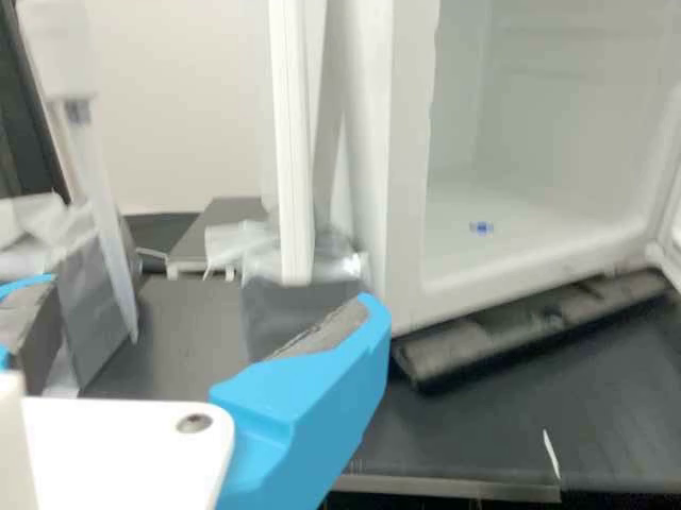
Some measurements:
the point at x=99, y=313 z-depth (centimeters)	39.0
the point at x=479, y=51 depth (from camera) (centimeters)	58.5
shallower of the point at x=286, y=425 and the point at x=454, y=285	point at x=286, y=425
